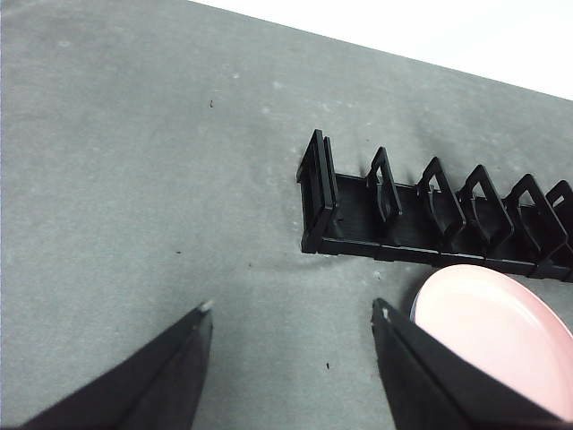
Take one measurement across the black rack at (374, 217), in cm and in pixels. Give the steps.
Real size ≈ 12.5 cm
Edge pixels: (430, 263), (441, 165)
Apparent size = √((441 - 430)² + (263 - 165)²) = 99 px
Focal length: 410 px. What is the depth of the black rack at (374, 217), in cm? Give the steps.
Depth = focal length × real size / apparent size = 410 × 12.5 / 99 = 51.8 cm
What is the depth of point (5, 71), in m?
0.497
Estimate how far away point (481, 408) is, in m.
0.070
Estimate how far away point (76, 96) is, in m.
0.501
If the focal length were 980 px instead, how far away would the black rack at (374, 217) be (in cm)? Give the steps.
Depth = focal length × real size / apparent size = 980 × 12.5 / 99 = 123.7 cm
